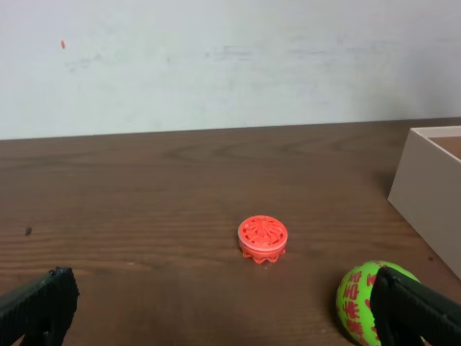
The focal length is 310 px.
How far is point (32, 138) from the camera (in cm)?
60.4
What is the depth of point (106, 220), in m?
0.389
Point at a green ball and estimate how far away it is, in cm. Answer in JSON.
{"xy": [353, 293], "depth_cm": 23.2}
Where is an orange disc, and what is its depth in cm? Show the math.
Position in the image: (261, 231)
Endpoints: (239, 239), (286, 239)
Apparent size = 286 - 239 = 47 px
Real size ≈ 4.9 cm
Depth = focal length × real size / apparent size = 310 × 4.9 / 47 = 32.3 cm
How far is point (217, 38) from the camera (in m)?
0.537
